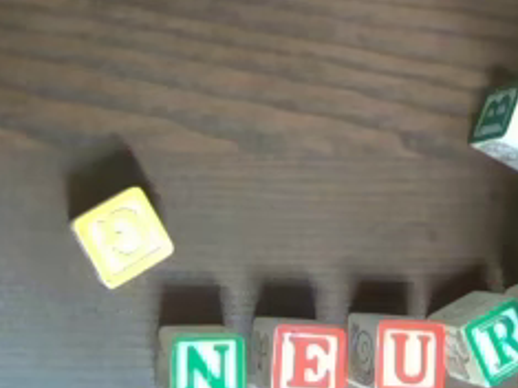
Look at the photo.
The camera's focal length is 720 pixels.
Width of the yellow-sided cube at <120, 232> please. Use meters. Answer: roughly 0.030 meters
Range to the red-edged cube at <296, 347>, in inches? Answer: roughly 11.2 inches
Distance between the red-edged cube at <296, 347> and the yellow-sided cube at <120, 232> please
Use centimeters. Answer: roughly 8.4 centimeters
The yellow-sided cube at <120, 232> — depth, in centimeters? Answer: roughly 27.9 centimeters
